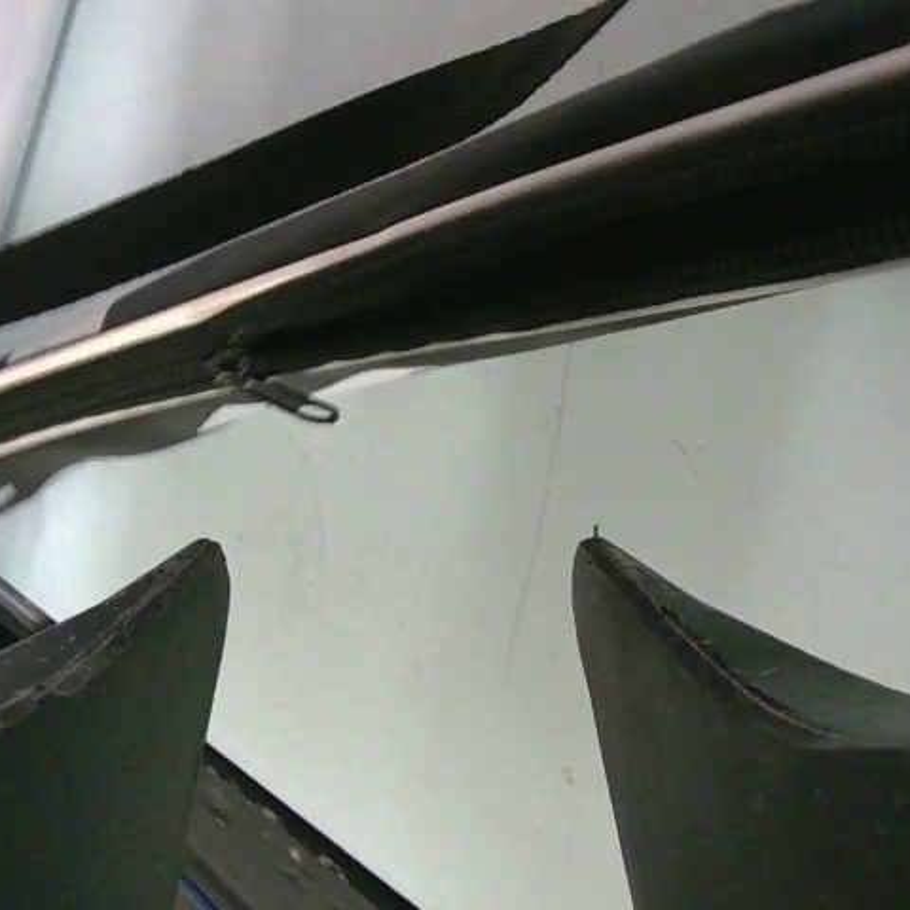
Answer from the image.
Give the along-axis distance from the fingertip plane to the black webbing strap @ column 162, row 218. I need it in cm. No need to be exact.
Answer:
7
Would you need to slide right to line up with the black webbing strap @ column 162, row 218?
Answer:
No.
